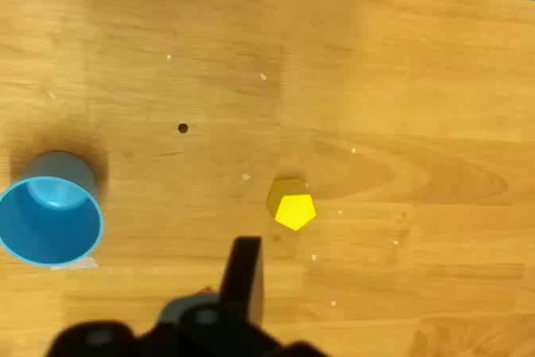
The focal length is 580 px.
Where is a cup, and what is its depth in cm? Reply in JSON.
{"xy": [48, 213], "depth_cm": 53.3}
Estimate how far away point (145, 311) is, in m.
0.61
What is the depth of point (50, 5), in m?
0.47
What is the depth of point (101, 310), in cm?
59.4
